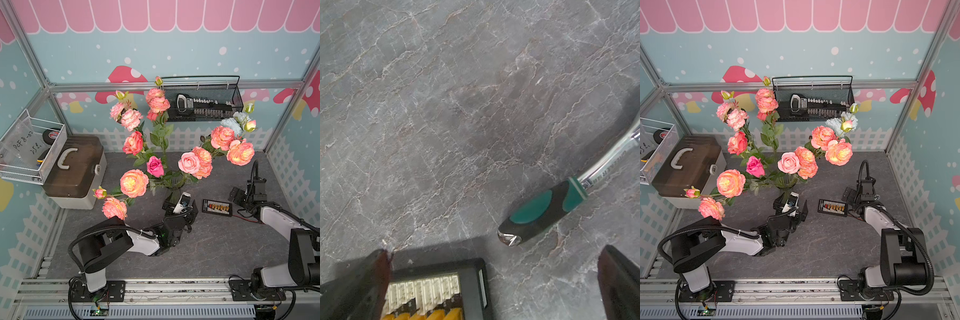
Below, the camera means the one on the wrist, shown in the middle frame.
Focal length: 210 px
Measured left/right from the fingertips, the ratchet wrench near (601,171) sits 7.1 centimetres to the right.
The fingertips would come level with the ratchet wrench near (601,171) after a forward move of 5.3 centimetres.
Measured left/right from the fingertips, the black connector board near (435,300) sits 3.9 centimetres to the left.
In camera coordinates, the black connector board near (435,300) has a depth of 14.6 centimetres.
